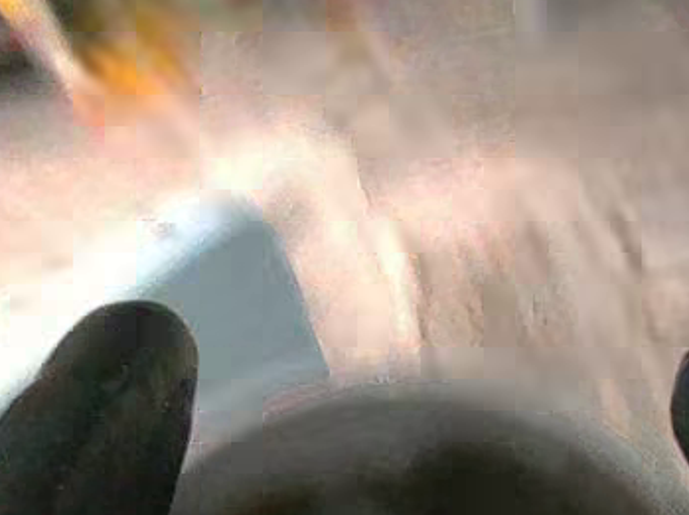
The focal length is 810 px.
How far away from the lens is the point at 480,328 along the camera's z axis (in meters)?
1.17

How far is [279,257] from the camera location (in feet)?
1.75

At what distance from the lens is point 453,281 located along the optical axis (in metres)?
1.25

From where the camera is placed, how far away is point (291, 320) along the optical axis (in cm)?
55.6

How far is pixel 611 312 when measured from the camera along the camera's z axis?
3.717 feet

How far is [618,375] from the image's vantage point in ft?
3.45

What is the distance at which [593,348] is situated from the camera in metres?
1.09

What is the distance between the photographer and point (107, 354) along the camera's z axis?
0.280 ft

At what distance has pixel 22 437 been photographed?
70 millimetres
